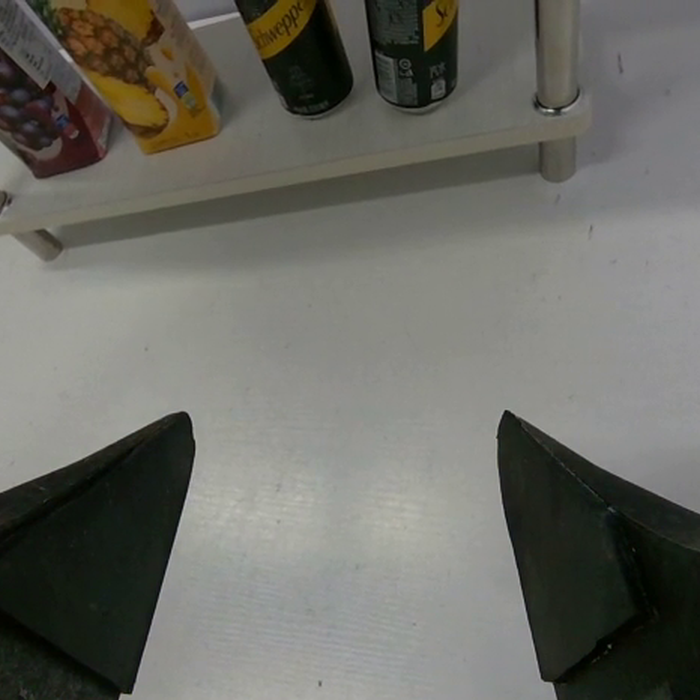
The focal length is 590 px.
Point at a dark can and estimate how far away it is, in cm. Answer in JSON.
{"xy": [296, 38], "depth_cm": 37.0}
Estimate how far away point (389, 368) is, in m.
0.399
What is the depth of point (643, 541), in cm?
7.2
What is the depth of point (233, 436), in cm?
41.1
